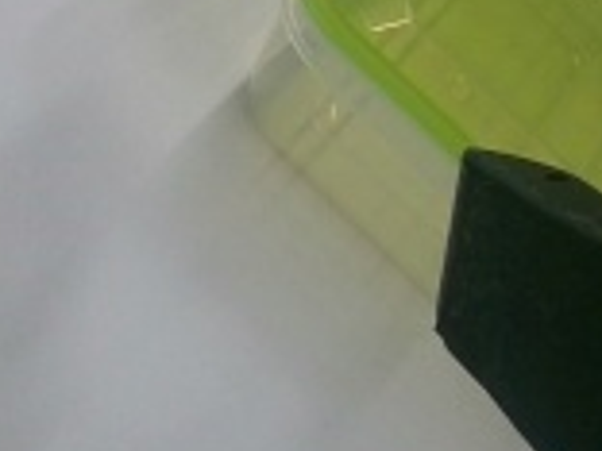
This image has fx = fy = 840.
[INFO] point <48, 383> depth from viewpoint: 6 inches
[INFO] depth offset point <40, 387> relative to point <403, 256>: -2 inches
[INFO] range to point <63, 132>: 7 inches
